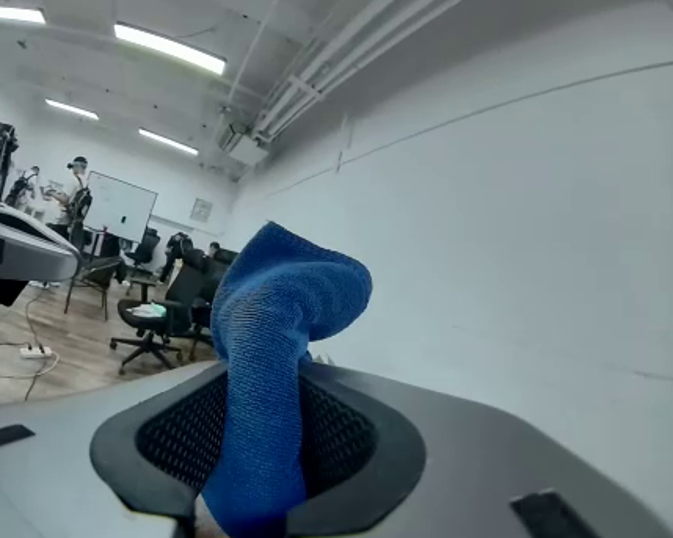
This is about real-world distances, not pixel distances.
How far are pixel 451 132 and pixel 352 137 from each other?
3.517 ft

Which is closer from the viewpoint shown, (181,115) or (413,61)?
(413,61)

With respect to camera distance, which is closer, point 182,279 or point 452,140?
point 452,140

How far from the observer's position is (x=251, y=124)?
3.273 m

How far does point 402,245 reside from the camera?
143.9 centimetres

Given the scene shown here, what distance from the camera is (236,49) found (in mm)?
2061

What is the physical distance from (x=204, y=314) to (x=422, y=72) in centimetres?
293.3

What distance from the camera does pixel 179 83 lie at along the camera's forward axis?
8.468 feet

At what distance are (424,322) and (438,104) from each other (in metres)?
1.373

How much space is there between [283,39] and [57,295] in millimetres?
4217

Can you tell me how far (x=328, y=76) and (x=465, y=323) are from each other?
2.079m

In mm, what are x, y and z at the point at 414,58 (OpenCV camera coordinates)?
(787, -1719, 1615)

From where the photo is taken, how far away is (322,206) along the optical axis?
2.229m

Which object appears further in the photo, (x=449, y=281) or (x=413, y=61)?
(x=413, y=61)

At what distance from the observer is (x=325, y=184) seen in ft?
7.480

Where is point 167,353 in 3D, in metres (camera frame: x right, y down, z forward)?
(-1.614, 0.908, 1.927)

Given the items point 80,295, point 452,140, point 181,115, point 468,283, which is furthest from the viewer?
point 181,115

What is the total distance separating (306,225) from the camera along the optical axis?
236.6cm

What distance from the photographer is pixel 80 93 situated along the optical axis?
7.437ft

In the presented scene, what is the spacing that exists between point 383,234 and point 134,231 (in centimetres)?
389.5

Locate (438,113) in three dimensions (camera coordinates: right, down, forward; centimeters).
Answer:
(72.2, -97.4, 138.5)

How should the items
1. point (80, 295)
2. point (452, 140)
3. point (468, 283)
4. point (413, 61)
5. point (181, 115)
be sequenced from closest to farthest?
point (468, 283), point (452, 140), point (413, 61), point (80, 295), point (181, 115)

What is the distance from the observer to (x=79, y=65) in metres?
1.599
